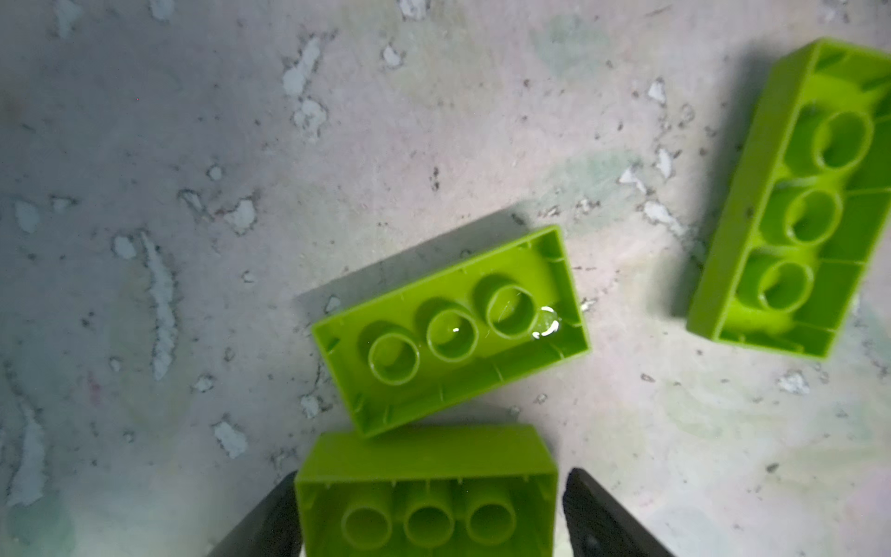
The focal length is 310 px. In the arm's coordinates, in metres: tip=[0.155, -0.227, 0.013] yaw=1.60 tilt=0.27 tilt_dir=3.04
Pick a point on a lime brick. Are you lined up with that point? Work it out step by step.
Lime brick: pixel (423, 506)
Where the gripper would land: (431, 485)
Error right in the picture ≈ -0.002 m
Error up in the picture ≈ 0.007 m, ignoring height (the point only appears below the landing spot because of the viewpoint)
Picture right, in the arm's axes = (cos(yaw), sin(yaw)) = (cos(1.60), sin(1.60)) = (-0.029, 1.000)
Picture up, in the arm's axes = (-sin(yaw), cos(yaw)) = (-1.000, -0.029)
Move = error right × picture right + error up × picture up = -0.002 × (-0.029, 1.000) + 0.007 × (-1.000, -0.029) = (-0.007, -0.002) m
Goal = tip + move = (0.155, -0.227) + (-0.007, -0.002) = (0.148, -0.229) m
Distance to move = √((-0.007)² + (-0.002)²) = 0.007 m
Lined up (within 0.02 m)? 0.007 < 0.02, so yes
